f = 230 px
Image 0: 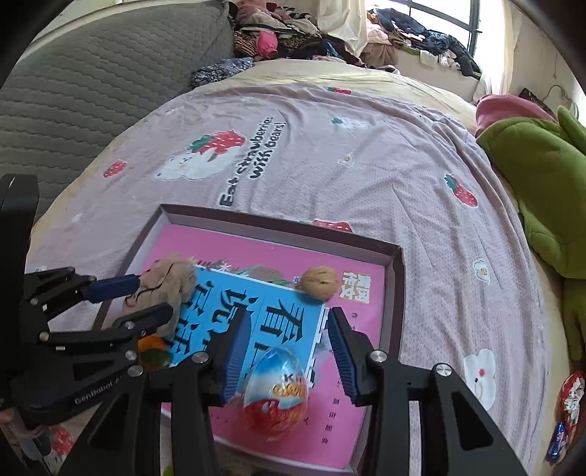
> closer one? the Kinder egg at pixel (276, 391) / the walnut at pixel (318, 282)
The Kinder egg is in front.
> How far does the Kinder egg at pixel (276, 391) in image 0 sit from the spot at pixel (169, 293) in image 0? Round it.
It's about 12 cm.
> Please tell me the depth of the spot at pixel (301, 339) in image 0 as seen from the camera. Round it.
The camera is 20 cm from the spot at pixel (301, 339) in image 0.
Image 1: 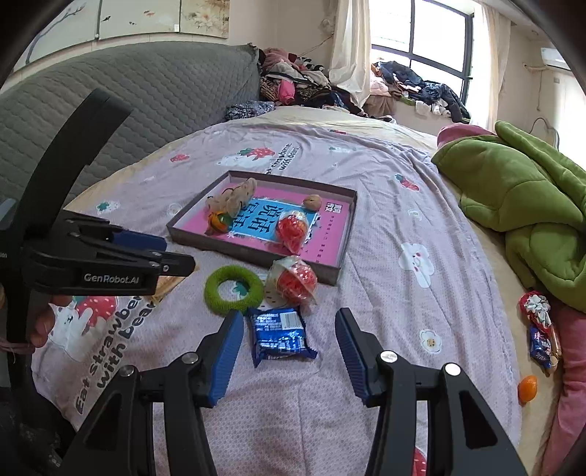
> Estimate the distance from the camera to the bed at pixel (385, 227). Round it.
40 cm.
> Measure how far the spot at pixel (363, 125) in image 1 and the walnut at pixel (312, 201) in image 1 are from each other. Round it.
Looks like 105 cm.
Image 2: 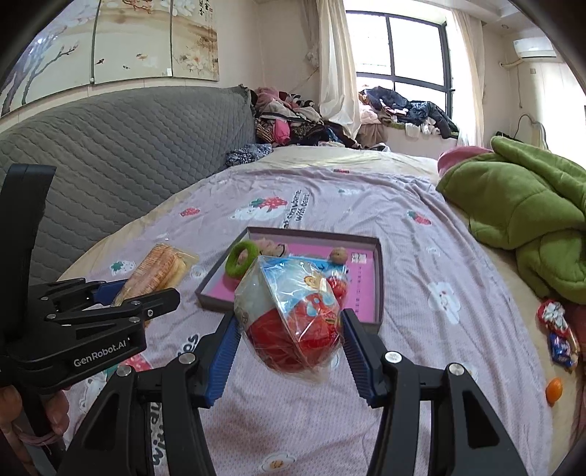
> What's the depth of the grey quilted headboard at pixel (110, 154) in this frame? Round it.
It's 58 cm away.
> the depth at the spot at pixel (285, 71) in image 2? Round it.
That's 203 cm.
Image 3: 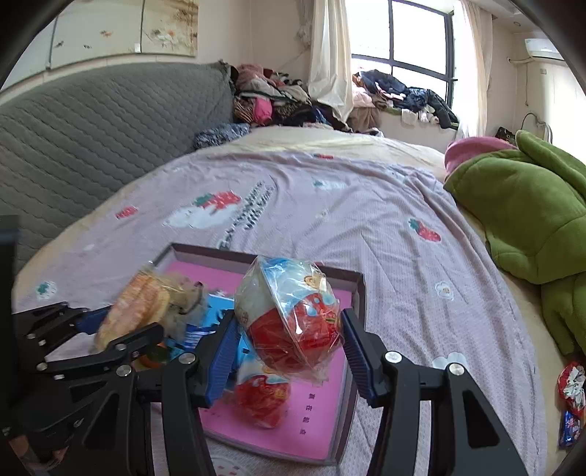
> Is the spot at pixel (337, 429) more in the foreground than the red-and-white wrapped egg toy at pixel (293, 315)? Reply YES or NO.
NO
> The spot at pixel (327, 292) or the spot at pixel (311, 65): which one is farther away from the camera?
The spot at pixel (311, 65) sits farther back.
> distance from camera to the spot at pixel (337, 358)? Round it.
Looks like 22 cm.
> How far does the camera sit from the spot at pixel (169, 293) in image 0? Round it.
17 cm or so.
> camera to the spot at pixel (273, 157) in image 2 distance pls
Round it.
The spot at pixel (273, 157) in image 2 sits about 133 cm away.
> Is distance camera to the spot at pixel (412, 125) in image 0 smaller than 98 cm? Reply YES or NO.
YES
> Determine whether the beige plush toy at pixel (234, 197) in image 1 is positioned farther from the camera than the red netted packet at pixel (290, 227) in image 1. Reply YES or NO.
YES
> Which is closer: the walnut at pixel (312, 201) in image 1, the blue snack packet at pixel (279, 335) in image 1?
It looks like the blue snack packet is nearer.
